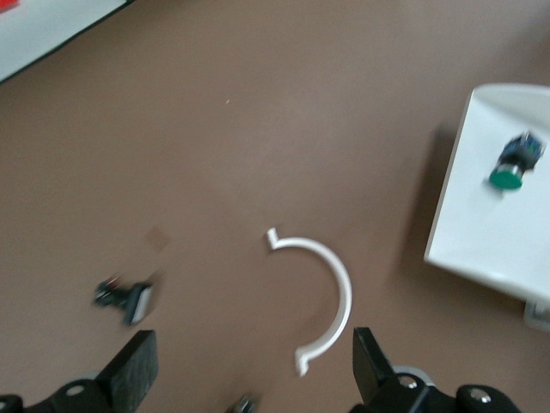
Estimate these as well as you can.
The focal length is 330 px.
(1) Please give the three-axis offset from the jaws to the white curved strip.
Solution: Right: 5.4 centimetres; down: 15.1 centimetres; forward: 26.6 centimetres.
